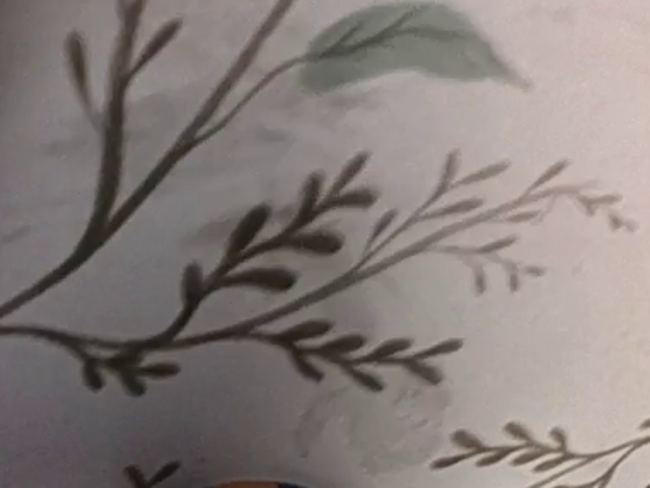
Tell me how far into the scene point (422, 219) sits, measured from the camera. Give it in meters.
Relative to the camera, point (422, 219) sits at a depth of 0.07 m.

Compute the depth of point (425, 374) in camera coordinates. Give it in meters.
The range from the camera to point (425, 374) is 0.08 m.

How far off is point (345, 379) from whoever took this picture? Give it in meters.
The range from the camera to point (345, 379) is 0.08 m.

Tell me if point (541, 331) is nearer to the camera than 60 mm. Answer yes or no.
No.

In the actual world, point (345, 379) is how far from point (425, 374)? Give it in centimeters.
Straight-line distance, point (345, 379) to point (425, 374): 1 cm.

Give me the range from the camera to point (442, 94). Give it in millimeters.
Point (442, 94) lies at roughly 65 mm from the camera.

